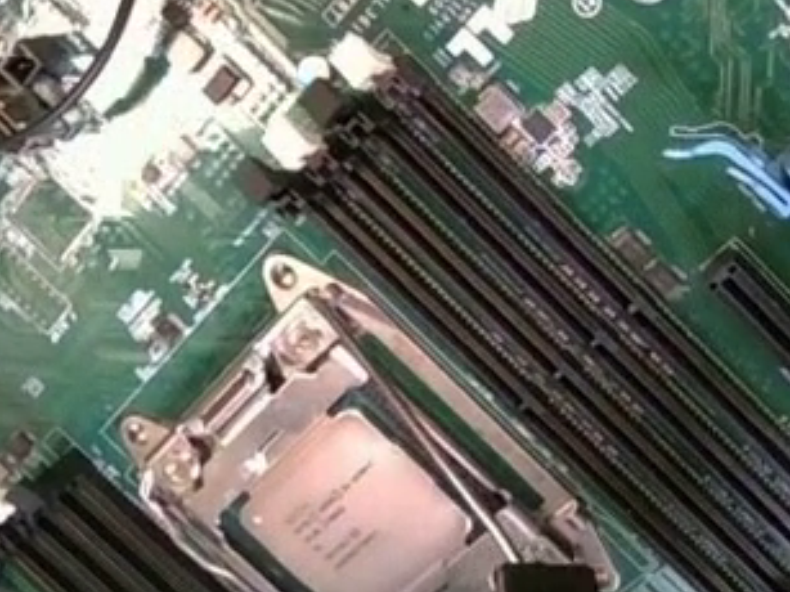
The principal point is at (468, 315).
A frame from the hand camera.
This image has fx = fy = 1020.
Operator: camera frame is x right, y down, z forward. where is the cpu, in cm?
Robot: [-2.6, 4.1, 22.0]
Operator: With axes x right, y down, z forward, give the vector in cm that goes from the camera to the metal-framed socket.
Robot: [-5.5, 2.9, 22.4]
